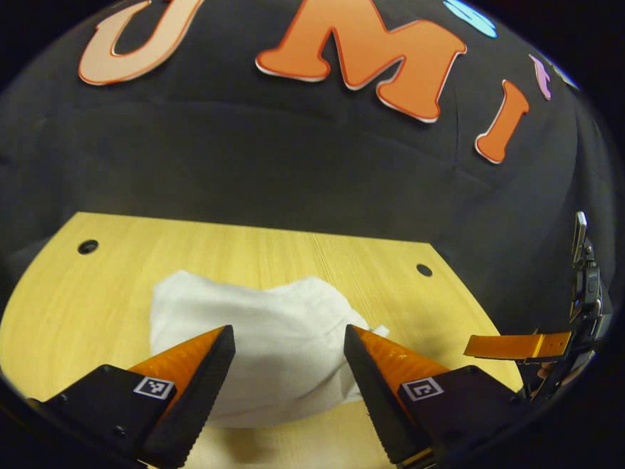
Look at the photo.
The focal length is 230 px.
Hey, which is nearer the camera, the spot at pixel (389,152) or the spot at pixel (329,408)? -> Depth-wise, of the spot at pixel (389,152) and the spot at pixel (329,408), the nearer is the spot at pixel (329,408).
Depth estimate for the spot at pixel (350,86), please. Report lengths in cm. -> The distance from the camera to the spot at pixel (350,86) is 26.9 cm.
Can you measure the spot at pixel (420,373) to the spot at pixel (350,86)? Report lengths in cm. -> The segment joining the spot at pixel (420,373) and the spot at pixel (350,86) has a length of 37.3 cm.
From where this photo was taken, how far away is the spot at pixel (420,373)? Report lengths in cm. -> The distance between the lens and the spot at pixel (420,373) is 7.9 cm.
Could you tell me how far apart the spot at pixel (226,352) and the spot at pixel (351,393) really are? Report lengths in cm. -> The Euclidean distance from the spot at pixel (226,352) to the spot at pixel (351,393) measures 18.2 cm.
